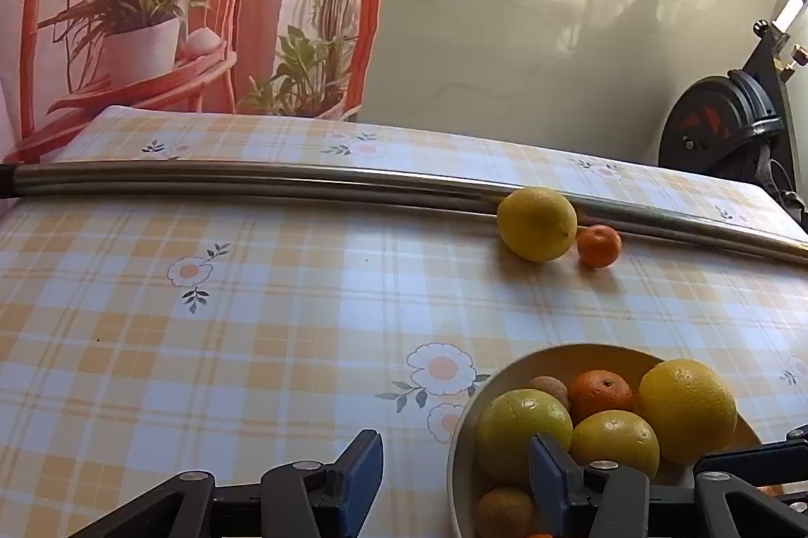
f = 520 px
Q1. Pick the exercise bike located at (728, 127) as your reference: is the lemon located at (537, 220) to the left or to the right in the frame?
A1. left

Q2. Relative to where the lemon located at (537, 220) is, is the exercise bike located at (728, 127) farther from the lens or closer to it?
A2. farther

Q3. Would the robot find the lemon located at (537, 220) too wide for its fingers, which open to 4.8 inches?
A3. no

Q4. To put the lemon located at (537, 220) at the exercise bike located at (728, 127), which way in the frame must it move? Answer with up or down.
A4. up

